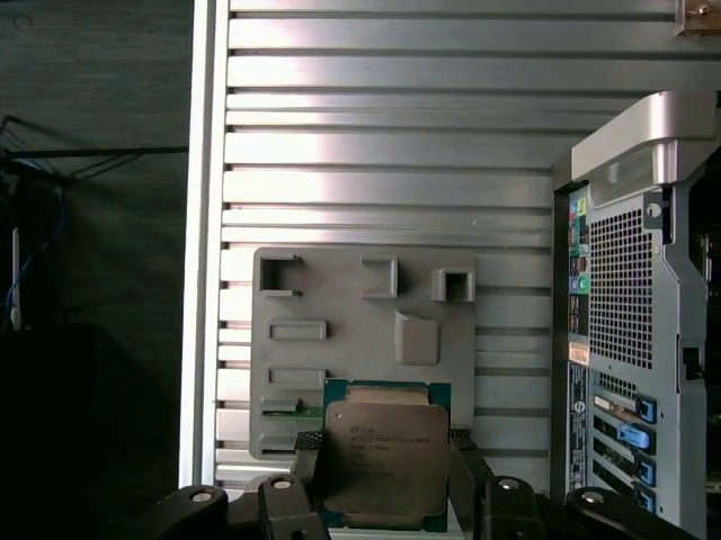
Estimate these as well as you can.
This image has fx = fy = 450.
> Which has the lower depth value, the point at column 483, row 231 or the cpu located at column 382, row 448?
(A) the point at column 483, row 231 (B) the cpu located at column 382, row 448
B
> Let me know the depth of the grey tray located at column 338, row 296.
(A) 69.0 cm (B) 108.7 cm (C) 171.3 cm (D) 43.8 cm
D
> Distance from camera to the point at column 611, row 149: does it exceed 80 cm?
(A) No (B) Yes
A
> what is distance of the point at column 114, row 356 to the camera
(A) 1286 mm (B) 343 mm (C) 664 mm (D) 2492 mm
A
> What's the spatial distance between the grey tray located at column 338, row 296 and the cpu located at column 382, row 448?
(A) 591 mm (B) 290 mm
B
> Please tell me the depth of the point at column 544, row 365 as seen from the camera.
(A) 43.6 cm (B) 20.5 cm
A
